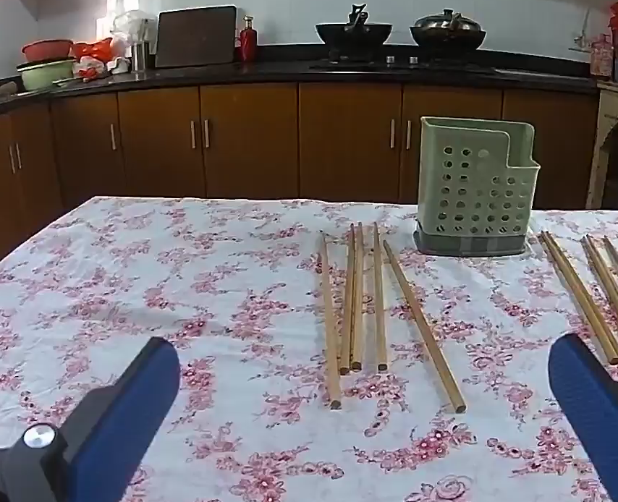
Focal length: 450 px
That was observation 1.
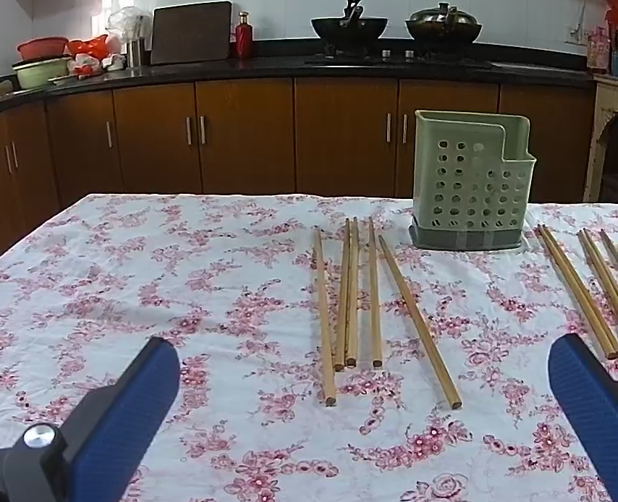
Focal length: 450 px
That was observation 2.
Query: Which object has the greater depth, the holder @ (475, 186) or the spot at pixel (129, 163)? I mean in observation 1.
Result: the spot at pixel (129, 163)
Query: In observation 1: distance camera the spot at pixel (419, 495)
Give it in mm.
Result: about 214mm
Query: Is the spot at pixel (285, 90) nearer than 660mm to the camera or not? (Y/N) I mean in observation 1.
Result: N
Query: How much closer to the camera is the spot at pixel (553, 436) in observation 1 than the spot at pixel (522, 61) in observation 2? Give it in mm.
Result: 1630mm
